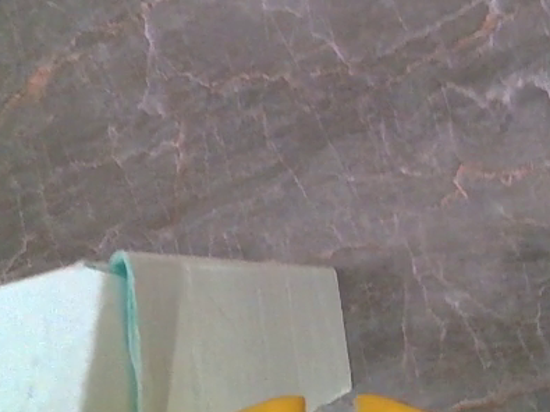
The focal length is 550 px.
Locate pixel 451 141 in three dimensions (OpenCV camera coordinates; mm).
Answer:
(57, -21, 170)

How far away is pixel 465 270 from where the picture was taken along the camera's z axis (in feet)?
0.54

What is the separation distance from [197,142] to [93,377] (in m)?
0.13

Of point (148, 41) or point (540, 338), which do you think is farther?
point (148, 41)

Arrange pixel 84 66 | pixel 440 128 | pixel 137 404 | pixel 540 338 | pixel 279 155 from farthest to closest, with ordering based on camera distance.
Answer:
pixel 84 66 → pixel 279 155 → pixel 440 128 → pixel 540 338 → pixel 137 404

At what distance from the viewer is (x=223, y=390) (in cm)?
11.3

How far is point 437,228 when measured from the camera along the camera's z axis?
0.17 metres

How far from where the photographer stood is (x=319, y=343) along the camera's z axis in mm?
158

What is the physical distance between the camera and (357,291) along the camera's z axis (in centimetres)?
17.8

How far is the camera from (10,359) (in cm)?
10.0

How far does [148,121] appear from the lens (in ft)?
0.74

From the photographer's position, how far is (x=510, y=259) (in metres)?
0.16

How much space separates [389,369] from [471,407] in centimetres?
2.7

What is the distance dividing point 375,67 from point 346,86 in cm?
1.2

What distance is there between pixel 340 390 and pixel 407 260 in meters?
0.05

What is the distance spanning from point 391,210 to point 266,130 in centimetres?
5.6

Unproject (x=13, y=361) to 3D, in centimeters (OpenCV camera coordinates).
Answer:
(-4.6, 2.7, 10.0)

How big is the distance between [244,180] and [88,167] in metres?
0.08

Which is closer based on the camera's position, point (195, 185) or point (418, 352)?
point (418, 352)

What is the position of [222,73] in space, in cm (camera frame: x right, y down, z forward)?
(-2.0, -5.1, 21.2)

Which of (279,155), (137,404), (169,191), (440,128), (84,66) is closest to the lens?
(137,404)

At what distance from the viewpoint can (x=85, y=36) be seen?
246 millimetres
